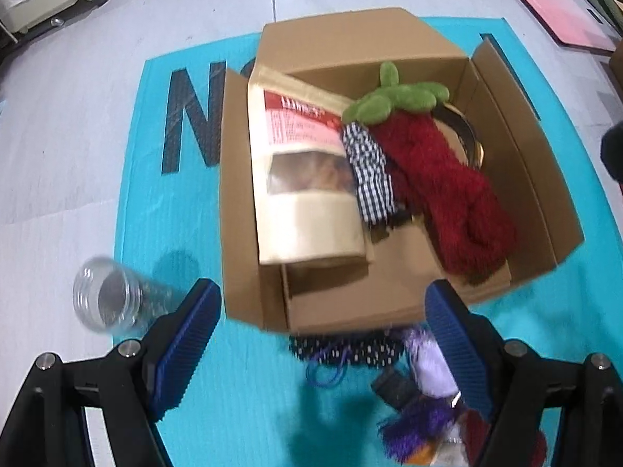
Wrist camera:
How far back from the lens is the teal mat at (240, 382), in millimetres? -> 270 mm
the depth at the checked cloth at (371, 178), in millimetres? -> 285 mm
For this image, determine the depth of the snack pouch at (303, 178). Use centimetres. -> 26.3 cm
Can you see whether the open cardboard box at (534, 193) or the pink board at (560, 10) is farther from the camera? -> the pink board
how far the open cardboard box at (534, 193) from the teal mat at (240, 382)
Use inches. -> 12.7 in
